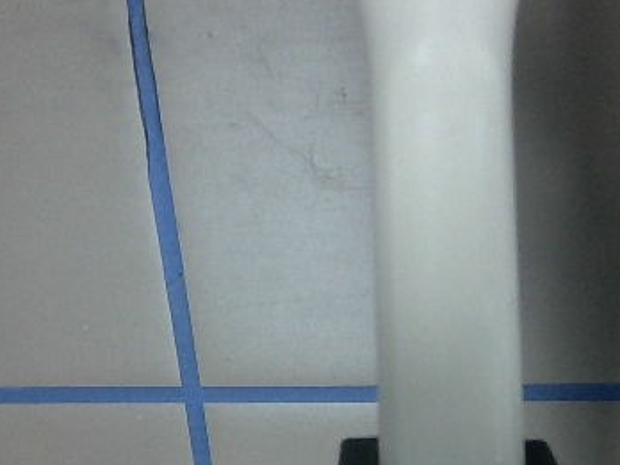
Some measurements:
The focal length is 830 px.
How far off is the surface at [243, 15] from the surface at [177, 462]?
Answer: ~235 mm
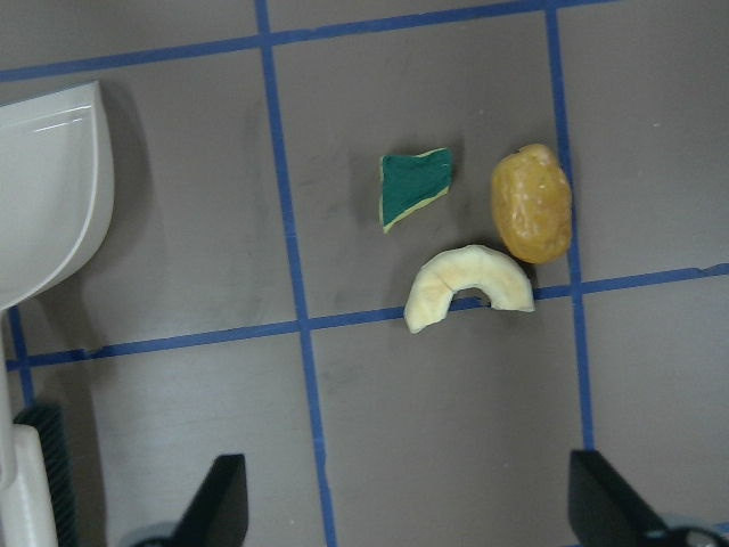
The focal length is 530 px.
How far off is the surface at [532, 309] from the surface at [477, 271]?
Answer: ~57 mm
